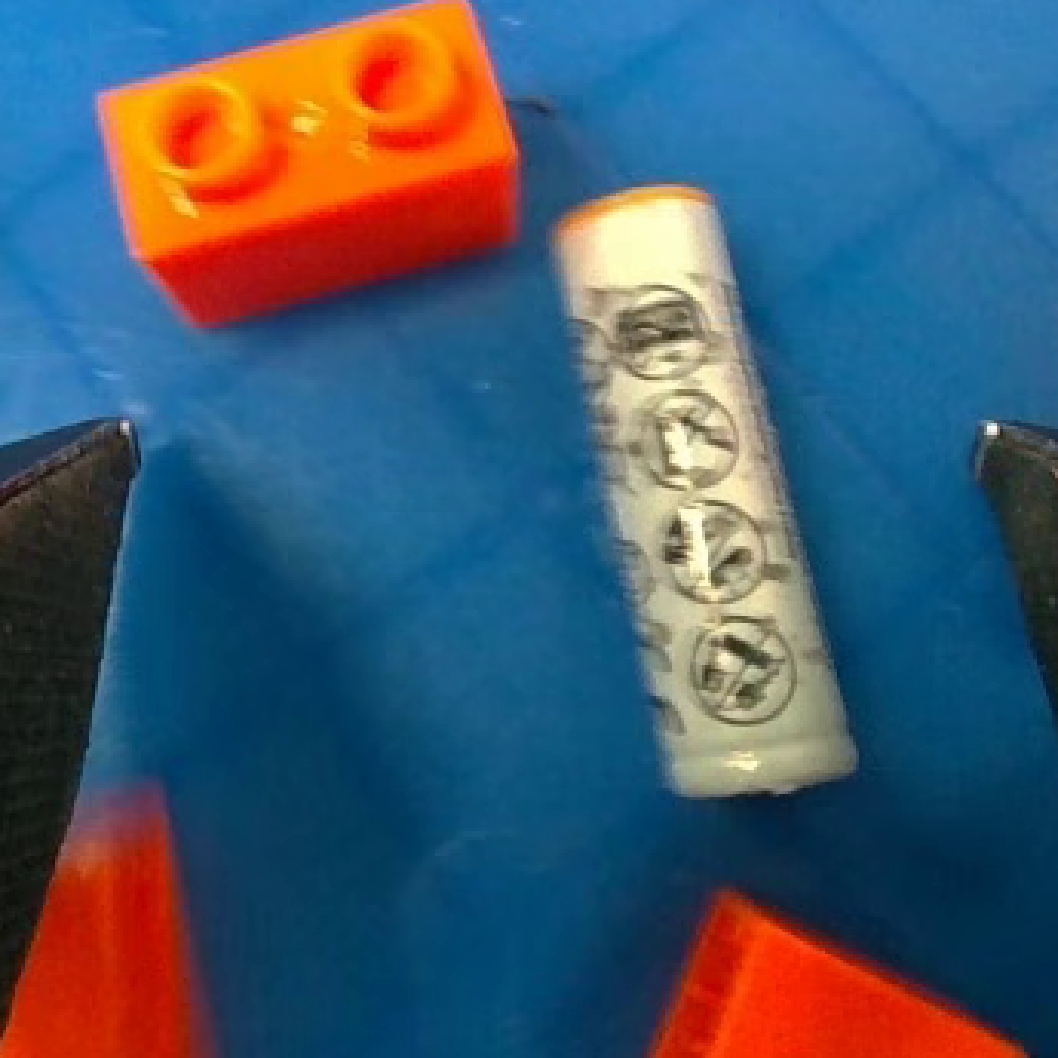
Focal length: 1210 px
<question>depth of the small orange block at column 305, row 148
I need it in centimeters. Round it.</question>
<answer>10 cm.</answer>
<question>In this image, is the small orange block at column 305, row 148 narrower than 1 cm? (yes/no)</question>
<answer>No.</answer>
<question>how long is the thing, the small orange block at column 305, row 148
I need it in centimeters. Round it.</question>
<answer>3 cm.</answer>
